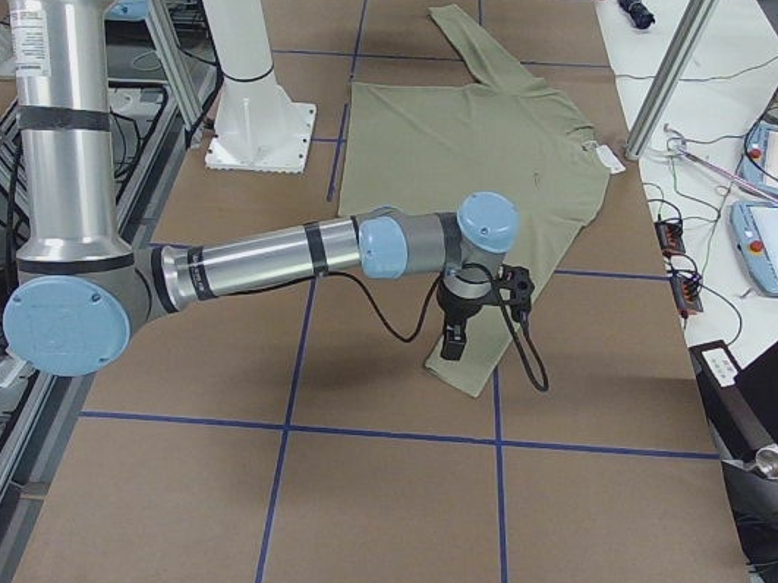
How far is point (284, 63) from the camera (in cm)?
168.7
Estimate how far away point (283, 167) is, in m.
1.405
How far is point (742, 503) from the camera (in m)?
0.999
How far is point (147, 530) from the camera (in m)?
0.916
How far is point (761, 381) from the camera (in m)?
0.962
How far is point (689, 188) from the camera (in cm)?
151.6
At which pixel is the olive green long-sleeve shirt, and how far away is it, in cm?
(512, 132), 150.0 cm
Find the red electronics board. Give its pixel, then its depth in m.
(668, 233), 1.376 m
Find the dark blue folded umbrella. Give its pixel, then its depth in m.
(629, 0), 2.039 m
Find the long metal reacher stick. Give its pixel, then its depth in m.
(677, 142), 1.625 m
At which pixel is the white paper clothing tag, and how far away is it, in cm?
(607, 156), 144.0 cm
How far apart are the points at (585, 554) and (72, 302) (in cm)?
85.2
